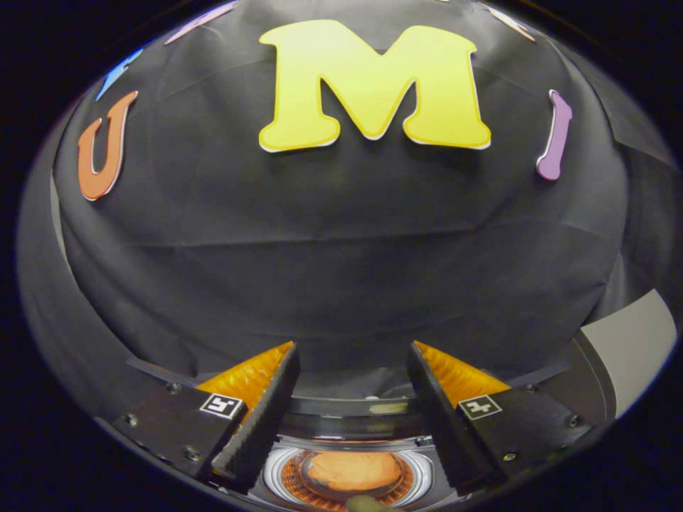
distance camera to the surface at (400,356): 59.9 centimeters
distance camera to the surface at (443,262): 42.8 centimeters
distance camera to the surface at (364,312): 49.2 centimeters
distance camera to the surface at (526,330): 57.1 centimeters
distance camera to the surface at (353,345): 55.9 centimeters
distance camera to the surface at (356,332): 52.9 centimeters
